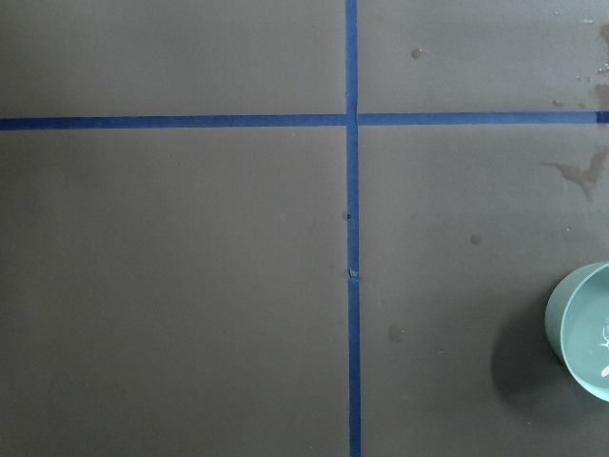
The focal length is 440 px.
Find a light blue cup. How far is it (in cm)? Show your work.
Pixel: (572, 323)
Endpoints: (577, 269), (577, 381)
Apparent span = 381 - 269 = 112 px
True span ≈ 9.5 cm
Distance = focal length × true span / apparent span = 440 × 9.5 / 112 = 37.3 cm
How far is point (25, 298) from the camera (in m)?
0.380
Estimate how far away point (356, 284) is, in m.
0.384
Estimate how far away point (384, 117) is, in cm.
37.6
